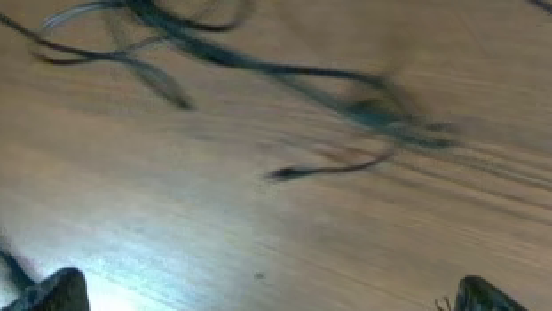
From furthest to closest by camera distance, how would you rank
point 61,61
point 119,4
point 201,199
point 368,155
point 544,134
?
point 61,61 > point 119,4 > point 201,199 > point 368,155 > point 544,134

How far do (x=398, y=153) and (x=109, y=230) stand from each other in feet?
0.847

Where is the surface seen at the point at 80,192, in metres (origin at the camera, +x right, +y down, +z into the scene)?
(-0.170, 0.032, 0.509)

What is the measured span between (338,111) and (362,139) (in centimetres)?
2.6

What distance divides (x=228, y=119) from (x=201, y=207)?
0.070 m

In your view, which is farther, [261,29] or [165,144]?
[165,144]

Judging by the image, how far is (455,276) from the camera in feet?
1.158

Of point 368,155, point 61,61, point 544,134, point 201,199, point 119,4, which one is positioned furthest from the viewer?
point 61,61

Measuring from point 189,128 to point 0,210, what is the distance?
24.0cm

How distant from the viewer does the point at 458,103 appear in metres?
0.348

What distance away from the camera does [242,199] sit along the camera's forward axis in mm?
427

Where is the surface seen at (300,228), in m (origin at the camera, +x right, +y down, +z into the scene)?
(0.017, 0.049, 0.403)

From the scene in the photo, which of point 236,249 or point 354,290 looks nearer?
point 354,290

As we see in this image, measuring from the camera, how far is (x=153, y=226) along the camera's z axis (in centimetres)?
46.9

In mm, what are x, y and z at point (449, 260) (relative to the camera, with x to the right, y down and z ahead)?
(104, 62, 354)

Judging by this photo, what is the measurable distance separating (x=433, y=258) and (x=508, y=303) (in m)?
0.286

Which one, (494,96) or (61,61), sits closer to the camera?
(494,96)

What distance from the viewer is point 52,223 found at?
0.527m

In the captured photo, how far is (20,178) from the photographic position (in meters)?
0.549

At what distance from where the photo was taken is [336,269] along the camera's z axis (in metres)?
0.391

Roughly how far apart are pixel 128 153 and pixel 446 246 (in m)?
0.264

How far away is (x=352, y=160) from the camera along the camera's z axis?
383mm

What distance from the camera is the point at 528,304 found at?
0.334 meters
